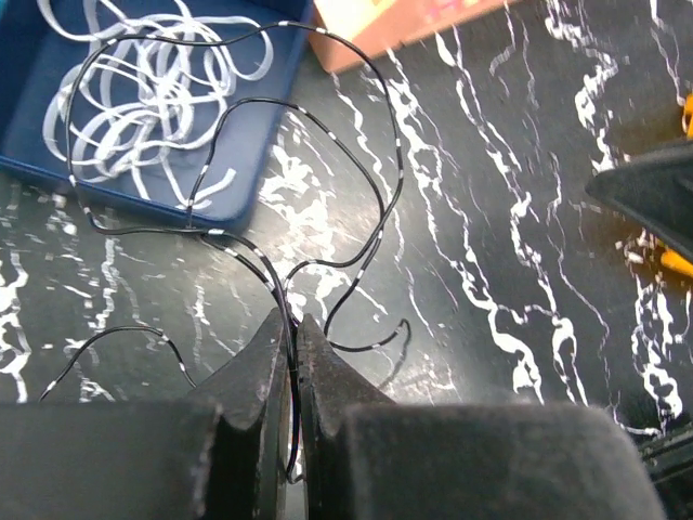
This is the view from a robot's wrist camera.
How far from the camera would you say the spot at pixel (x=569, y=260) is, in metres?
0.383 m
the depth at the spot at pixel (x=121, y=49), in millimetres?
324 mm
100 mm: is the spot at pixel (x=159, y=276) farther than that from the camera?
yep
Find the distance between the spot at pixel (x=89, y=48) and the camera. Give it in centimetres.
32.2 cm
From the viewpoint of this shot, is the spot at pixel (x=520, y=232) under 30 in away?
yep
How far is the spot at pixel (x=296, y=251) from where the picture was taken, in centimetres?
34.0 cm
